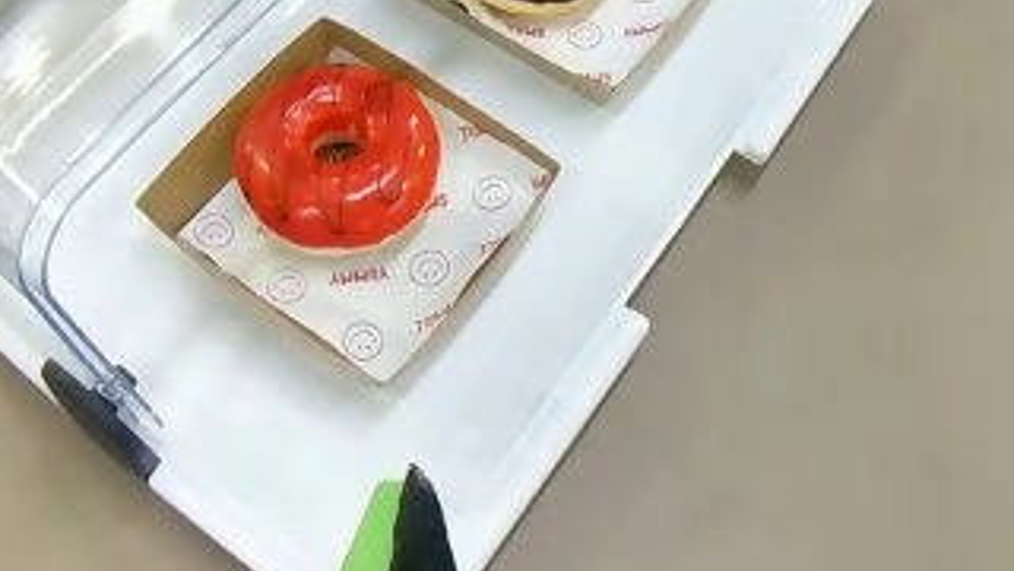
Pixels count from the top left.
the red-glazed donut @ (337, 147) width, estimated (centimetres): 9.1
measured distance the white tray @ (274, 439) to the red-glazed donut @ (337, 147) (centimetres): 13.1
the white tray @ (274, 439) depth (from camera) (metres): 0.452
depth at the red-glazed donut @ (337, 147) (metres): 0.498
